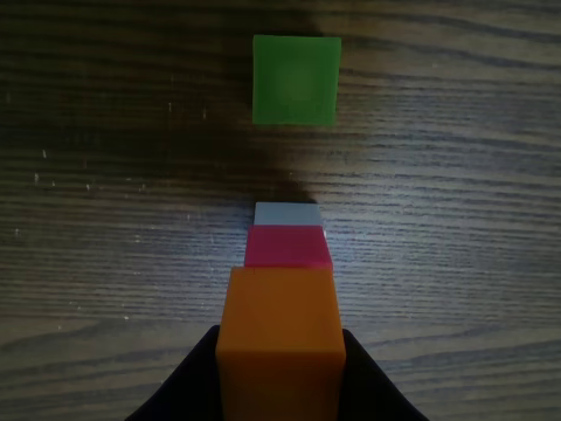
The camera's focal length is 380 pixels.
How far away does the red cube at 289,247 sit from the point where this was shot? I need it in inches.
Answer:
The red cube at 289,247 sits about 4.6 in away.
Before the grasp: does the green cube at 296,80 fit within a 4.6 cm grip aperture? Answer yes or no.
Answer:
Yes
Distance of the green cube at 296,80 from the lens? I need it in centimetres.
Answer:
About 11.6 cm from the camera.
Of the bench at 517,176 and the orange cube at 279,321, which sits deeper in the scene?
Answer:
I think the bench.
